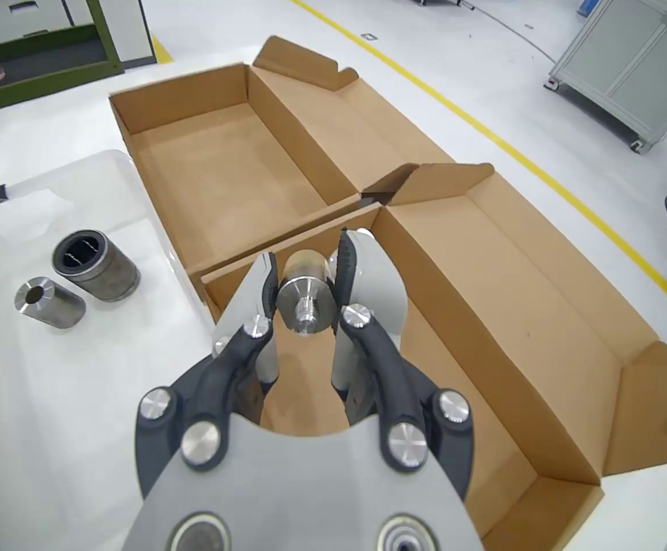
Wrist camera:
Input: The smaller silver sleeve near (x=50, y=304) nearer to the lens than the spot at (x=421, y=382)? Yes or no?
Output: no
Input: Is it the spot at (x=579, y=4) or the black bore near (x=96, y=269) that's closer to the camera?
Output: the black bore near (x=96, y=269)
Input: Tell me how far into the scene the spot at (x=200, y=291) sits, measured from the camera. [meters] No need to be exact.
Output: 0.26 meters
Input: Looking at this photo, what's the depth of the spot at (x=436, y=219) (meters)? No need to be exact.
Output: 0.35 meters
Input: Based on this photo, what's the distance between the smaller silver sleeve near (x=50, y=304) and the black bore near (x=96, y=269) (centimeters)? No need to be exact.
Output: 6 centimeters
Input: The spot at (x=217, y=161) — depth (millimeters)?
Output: 390 millimeters
